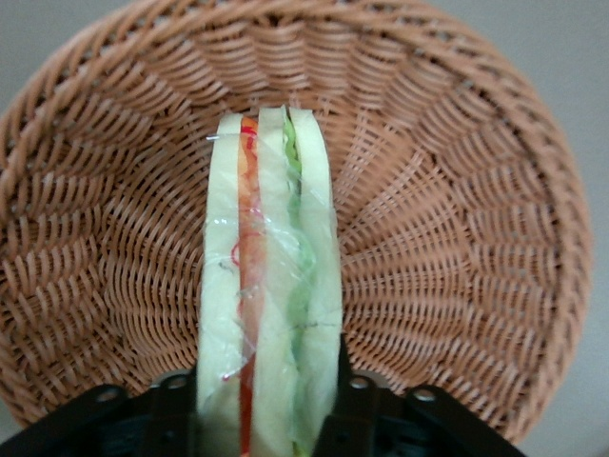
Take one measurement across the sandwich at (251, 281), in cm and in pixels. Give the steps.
Real size ≈ 4.7 cm
Edge pixels: (202, 279), (340, 286)
Size in pixels = √((340 − 202)² + (286 − 279)²) = 138 px
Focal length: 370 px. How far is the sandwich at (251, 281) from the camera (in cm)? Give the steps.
Depth = focal length × real size / size in pixels = 370 × 4.7 / 138 = 12.6 cm
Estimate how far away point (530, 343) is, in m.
0.192
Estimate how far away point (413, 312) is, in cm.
22.6
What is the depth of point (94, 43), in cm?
14.1
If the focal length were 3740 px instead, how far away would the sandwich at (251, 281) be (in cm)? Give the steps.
Depth = focal length × real size / size in pixels = 3740 × 4.7 / 138 = 127.4 cm
